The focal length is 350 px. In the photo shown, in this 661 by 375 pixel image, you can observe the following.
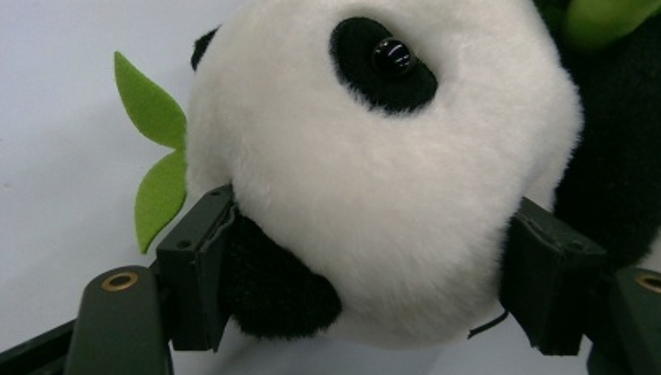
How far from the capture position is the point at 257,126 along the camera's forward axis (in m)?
0.078

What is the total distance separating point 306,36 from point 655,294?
81mm

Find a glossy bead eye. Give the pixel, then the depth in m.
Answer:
[388,52], 0.078 m

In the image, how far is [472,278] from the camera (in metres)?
0.077

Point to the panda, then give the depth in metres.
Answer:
[391,196], 0.071 metres

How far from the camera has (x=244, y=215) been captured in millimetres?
82

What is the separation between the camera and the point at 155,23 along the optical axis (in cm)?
19.9

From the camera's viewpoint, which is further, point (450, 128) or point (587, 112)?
point (587, 112)

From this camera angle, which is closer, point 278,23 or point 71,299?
point 278,23

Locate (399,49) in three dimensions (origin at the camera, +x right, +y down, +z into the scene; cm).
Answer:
(1.6, -3.1, 7.9)

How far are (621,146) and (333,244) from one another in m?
0.094

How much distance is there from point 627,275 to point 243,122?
80 millimetres

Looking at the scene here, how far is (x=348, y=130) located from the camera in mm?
75

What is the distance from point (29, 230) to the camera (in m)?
0.120

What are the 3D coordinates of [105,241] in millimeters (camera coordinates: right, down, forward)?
(-82, 20, 127)

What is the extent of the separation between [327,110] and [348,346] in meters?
0.094

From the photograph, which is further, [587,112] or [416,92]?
[587,112]

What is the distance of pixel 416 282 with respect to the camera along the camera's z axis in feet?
0.238

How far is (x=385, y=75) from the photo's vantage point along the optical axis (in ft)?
0.255
